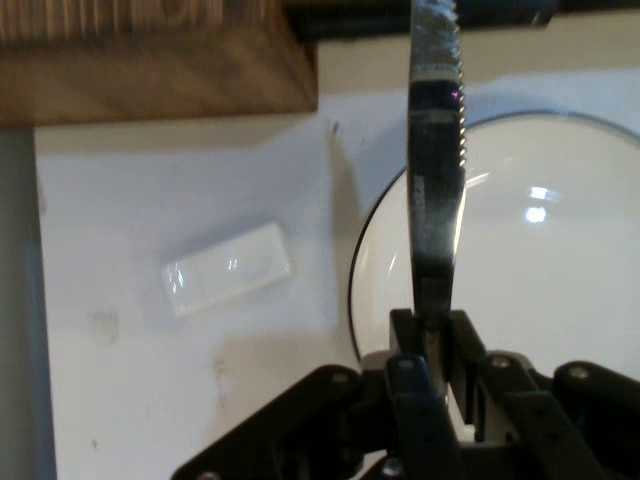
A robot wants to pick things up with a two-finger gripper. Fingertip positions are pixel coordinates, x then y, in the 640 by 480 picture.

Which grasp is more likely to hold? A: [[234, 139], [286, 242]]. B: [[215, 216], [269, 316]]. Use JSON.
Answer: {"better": "B", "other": "finger_hits_object"}

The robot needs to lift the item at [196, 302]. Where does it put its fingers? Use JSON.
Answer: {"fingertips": [[215, 226], [247, 313]]}

